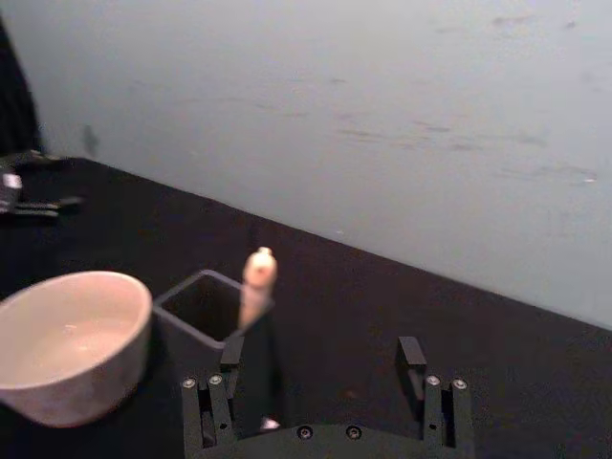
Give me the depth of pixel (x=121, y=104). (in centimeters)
70.6
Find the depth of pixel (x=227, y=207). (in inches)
24.9
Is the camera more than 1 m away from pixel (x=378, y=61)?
no
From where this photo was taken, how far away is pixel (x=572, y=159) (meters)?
0.355
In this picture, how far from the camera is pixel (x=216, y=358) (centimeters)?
21.2
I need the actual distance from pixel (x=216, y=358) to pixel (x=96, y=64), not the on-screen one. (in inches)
27.7
